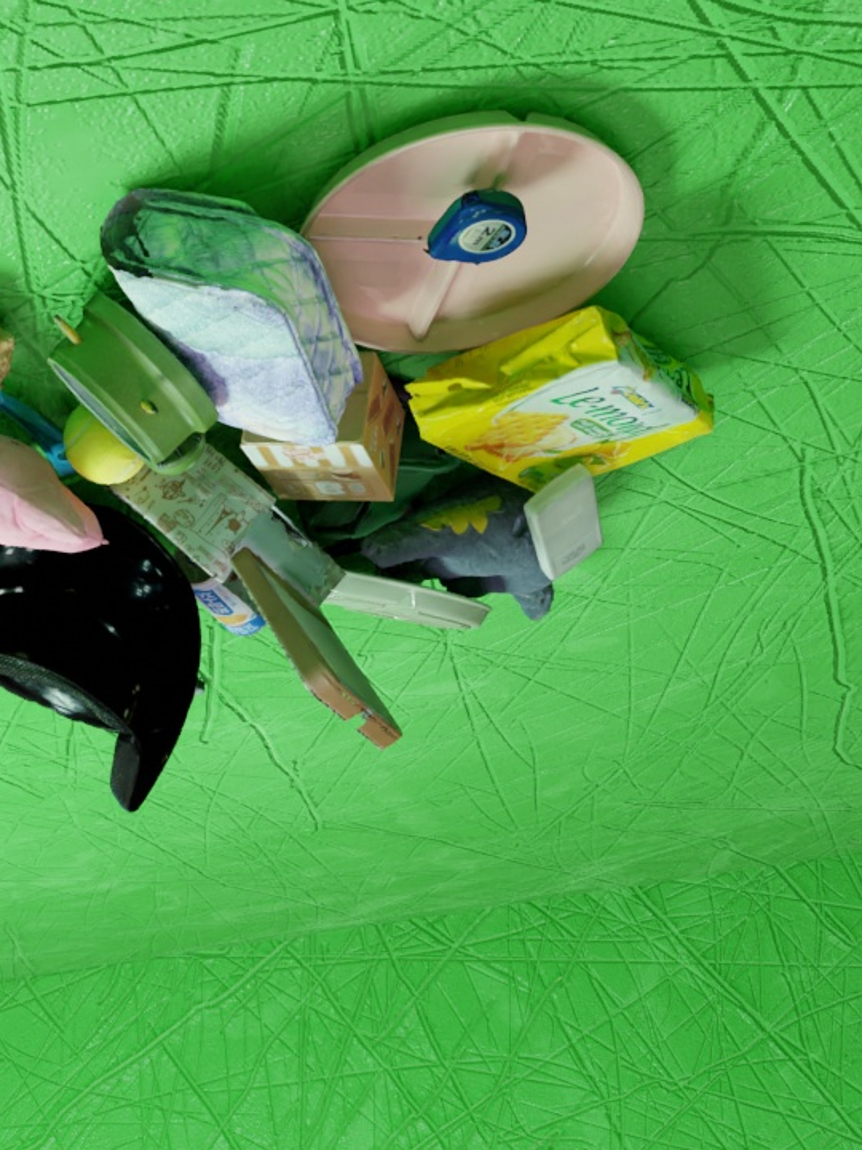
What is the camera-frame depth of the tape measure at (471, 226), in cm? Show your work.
Edge pixels: (429, 232), (527, 232)
Physical size parallel to the image plane ≈ 6.0 cm
Apparent size = 527 - 429 = 98 px
Focal length ≈ 1460 px
Distance from the camera = focal length * physical size / apparent size = 1460 * 6.0 / 98 = 89.4 cm
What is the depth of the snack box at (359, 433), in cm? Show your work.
Edge pixels: (241, 436), (401, 436)
Physical size parallel to the image plane ≈ 11.9 cm
Apparent size = 401 - 241 = 160 px
Distance from the camera = focal length * physical size / apparent size = 1460 * 11.9 / 160 = 108.6 cm
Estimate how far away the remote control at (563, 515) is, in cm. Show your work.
Edge pixels: (580, 464), (554, 580)
Physical size parallel to the image plane ≈ 9.7 cm
Apparent size = sqrt((580 - 554)^2 + (580 - 464)^2) = 119 px
Distance from the camera = focal length * physical size / apparent size = 1460 * 9.7 / 119 = 119.0 cm
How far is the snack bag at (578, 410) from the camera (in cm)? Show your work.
Edge pixels: (438, 447), (676, 359)
Physical size parallel to the image plane ≈ 18.8 cm
Apparent size = sqrt((676 - 438)^2 + (447 - 359)^2) = 254 px
Distance from the camera = focal length * physical size / apparent size = 1460 * 18.8 / 254 = 108.1 cm
